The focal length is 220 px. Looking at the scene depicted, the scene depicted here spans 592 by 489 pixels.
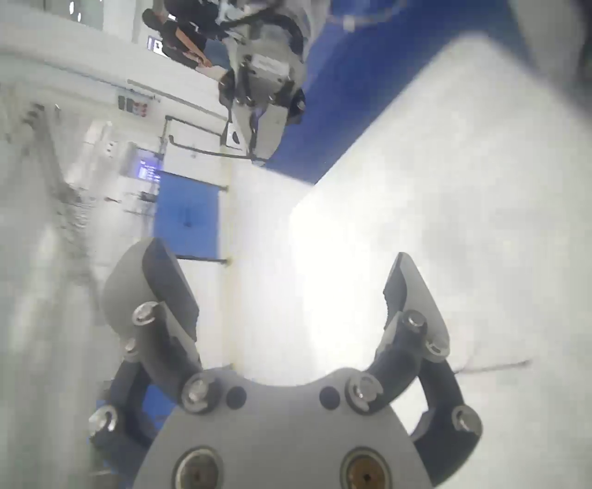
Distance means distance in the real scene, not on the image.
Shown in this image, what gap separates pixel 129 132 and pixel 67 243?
2.587m

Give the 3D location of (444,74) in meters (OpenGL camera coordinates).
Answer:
(0.274, 0.297, -0.361)

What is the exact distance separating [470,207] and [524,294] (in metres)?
0.134

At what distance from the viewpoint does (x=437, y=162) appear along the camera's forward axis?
362mm

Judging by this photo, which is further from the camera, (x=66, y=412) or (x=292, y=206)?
(x=66, y=412)

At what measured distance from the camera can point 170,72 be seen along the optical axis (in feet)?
12.321

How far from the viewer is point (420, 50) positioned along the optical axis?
429mm

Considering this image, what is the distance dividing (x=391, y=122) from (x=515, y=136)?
22.5 centimetres

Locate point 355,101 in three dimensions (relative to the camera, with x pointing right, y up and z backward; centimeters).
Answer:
(16.6, 34.6, -52.5)

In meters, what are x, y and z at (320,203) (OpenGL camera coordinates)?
(0.091, 0.111, -0.612)

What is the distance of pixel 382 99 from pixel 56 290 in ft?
21.092

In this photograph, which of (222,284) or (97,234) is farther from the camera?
(97,234)

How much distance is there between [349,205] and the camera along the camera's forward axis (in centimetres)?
52.0

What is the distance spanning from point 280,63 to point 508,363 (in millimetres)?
433

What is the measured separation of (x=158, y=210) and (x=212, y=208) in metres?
0.817

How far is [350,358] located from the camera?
0.464 meters

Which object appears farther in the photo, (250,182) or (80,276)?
(80,276)

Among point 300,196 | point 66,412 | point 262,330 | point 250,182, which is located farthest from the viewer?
point 66,412

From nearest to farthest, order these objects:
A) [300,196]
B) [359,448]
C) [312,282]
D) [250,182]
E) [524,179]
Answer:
[359,448] → [524,179] → [312,282] → [300,196] → [250,182]

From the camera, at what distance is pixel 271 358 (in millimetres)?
2059

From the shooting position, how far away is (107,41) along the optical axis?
3216 millimetres

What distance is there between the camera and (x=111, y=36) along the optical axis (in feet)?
10.771

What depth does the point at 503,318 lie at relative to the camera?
0.267m
